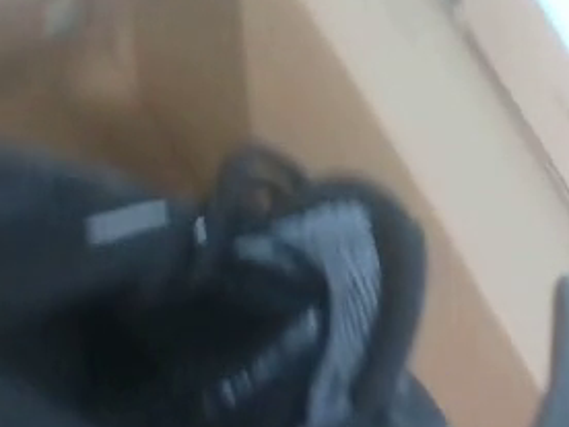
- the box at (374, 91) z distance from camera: 498 mm
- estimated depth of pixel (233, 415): 231 mm
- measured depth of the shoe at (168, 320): 242 mm
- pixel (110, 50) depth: 566 mm
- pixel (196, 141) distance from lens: 562 mm
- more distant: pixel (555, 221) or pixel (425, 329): pixel (555, 221)
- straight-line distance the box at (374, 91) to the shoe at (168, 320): 272 mm
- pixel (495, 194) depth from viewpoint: 565 mm
